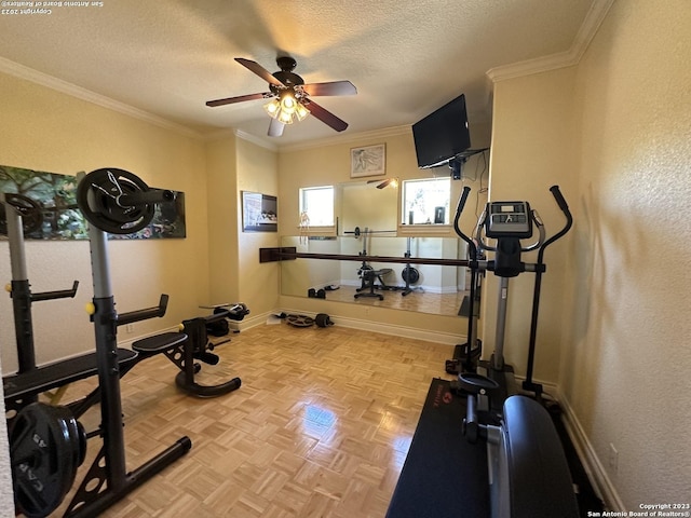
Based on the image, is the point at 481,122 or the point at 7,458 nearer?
the point at 7,458

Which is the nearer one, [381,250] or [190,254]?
[190,254]

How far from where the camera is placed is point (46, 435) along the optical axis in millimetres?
1009

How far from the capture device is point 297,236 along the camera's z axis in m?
4.46

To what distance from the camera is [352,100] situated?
2.90 meters

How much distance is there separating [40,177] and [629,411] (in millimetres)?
4398

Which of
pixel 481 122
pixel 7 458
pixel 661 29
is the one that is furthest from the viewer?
pixel 481 122

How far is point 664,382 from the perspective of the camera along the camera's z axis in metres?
1.03

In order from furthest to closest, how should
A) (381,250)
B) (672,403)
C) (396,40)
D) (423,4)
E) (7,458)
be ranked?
1. (381,250)
2. (396,40)
3. (423,4)
4. (672,403)
5. (7,458)

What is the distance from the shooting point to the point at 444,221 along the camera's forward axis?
3.52 metres

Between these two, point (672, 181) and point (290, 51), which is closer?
point (672, 181)

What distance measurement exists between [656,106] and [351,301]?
347cm

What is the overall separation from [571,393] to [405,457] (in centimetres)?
131

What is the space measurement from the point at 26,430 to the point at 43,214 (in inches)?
91.2

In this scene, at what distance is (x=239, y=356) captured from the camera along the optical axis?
3.03 metres

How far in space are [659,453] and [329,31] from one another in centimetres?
277

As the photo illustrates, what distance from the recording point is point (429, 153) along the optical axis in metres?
3.01

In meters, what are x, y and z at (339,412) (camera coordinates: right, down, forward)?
(-0.04, 1.16, 2.09)

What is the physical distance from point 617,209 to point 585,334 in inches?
32.2

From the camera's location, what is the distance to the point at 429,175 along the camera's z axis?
11.4ft

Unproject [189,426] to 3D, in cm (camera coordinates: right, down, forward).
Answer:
(-108, 116, 193)

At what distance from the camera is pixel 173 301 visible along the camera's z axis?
12.0 feet

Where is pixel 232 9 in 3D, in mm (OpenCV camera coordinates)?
(-703, -1558, 1737)
